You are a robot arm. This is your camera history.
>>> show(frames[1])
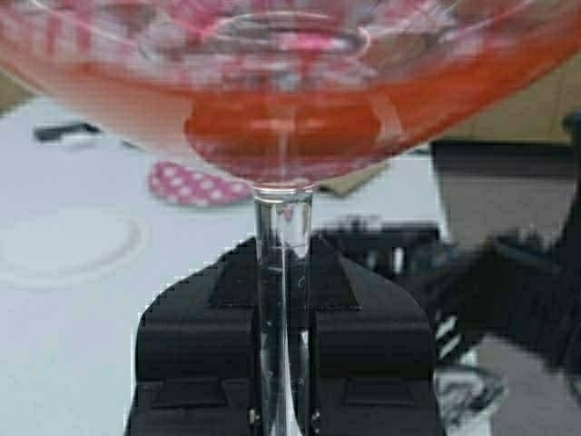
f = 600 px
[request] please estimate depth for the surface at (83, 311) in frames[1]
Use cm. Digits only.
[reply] 67.6
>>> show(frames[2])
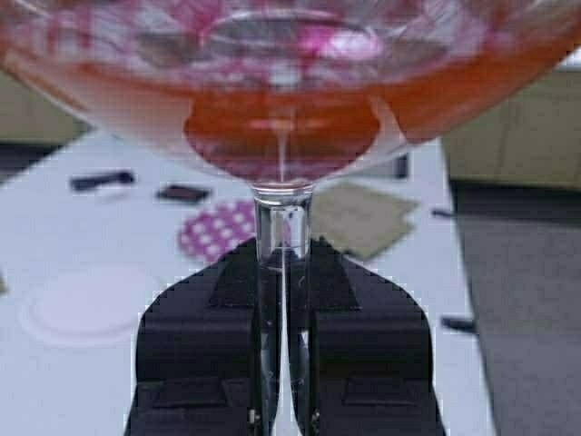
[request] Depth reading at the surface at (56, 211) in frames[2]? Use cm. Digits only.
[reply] 111.1
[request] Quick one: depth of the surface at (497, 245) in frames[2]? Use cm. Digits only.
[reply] 297.4
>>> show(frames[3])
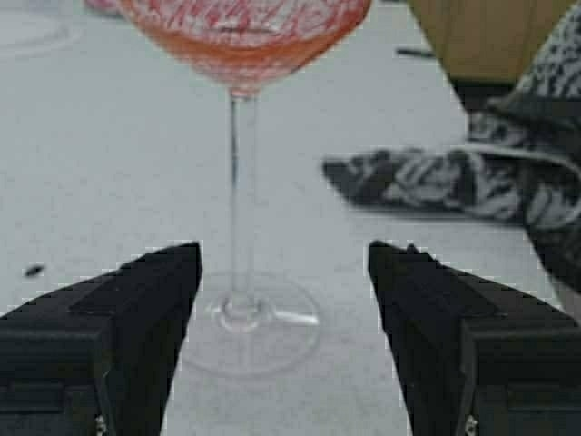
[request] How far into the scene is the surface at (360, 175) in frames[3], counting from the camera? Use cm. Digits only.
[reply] 33.8
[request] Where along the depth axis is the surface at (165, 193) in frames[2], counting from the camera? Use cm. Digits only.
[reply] 116.8
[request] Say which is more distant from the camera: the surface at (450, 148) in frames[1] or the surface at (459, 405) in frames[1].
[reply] surface at (450, 148) in frames[1]
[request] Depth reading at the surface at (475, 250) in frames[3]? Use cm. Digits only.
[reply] 28.3
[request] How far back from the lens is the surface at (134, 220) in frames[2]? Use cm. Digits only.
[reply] 108.5
